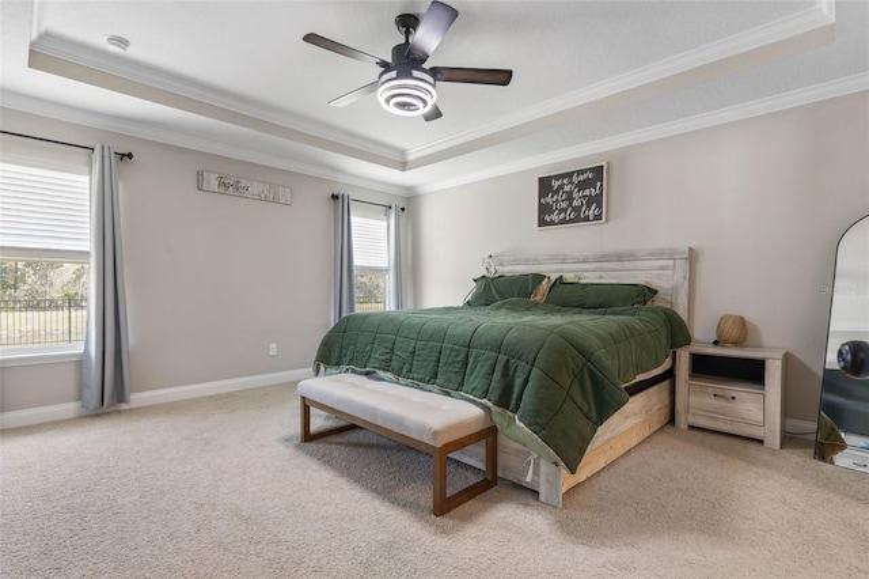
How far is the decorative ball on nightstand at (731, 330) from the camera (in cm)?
301.2
